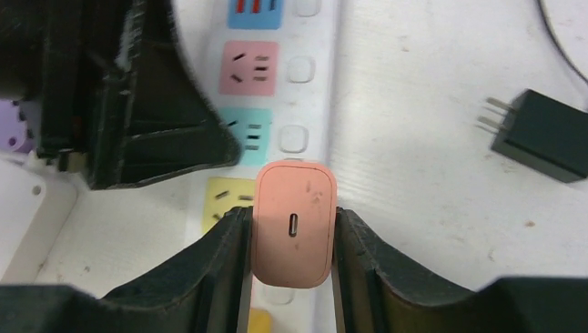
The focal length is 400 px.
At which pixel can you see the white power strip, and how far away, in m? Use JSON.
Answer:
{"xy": [317, 58], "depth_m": 0.233}

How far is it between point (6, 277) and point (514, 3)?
36.5 centimetres

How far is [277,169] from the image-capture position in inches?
5.37

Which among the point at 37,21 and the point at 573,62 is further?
the point at 573,62

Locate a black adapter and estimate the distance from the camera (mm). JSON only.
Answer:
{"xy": [553, 136], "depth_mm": 213}

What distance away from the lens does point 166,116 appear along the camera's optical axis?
7.27 inches

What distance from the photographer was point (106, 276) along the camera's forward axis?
26.2cm

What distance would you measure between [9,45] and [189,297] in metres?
0.13

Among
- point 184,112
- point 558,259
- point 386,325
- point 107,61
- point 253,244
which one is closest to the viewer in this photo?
point 386,325

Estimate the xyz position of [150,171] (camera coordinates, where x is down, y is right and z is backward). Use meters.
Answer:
(0.002, -0.067, -0.186)

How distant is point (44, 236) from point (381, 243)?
243 millimetres

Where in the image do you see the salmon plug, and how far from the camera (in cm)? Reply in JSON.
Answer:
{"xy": [295, 254], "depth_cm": 13.3}

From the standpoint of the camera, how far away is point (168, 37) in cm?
16.0

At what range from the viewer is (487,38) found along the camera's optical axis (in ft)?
0.82

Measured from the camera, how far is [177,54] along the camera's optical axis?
6.62 inches

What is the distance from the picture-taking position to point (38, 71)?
0.15m

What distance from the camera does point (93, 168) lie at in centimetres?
15.9

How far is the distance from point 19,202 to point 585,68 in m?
0.36

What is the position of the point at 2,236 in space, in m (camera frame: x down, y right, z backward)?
(0.043, -0.180, -0.243)

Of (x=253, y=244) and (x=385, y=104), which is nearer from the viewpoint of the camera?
(x=253, y=244)
